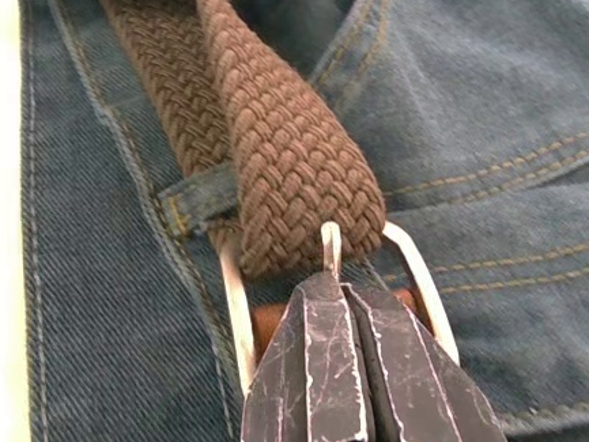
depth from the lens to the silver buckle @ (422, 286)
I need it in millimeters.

Roughly 106 millimeters from the viewpoint.

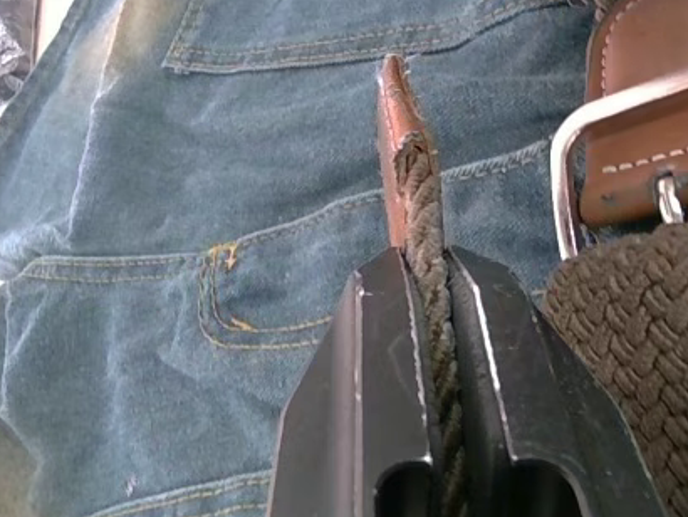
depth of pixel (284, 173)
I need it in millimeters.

Roughly 223 millimeters from the viewpoint.

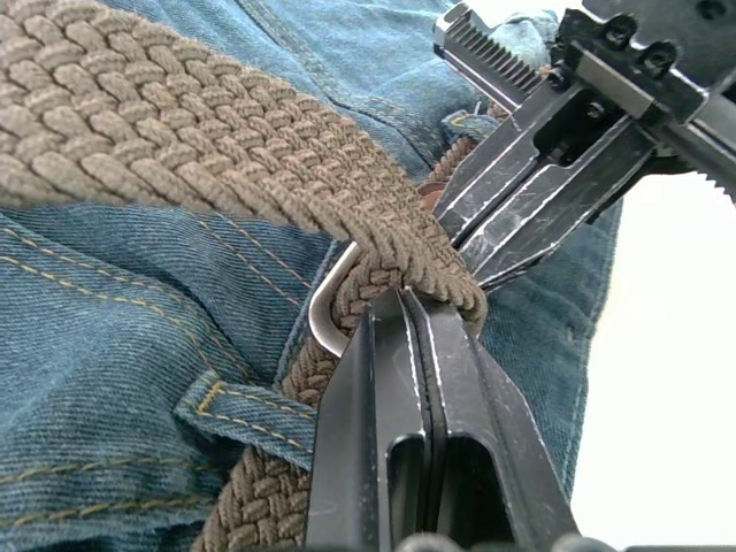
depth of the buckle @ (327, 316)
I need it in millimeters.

Roughly 105 millimeters from the viewpoint.

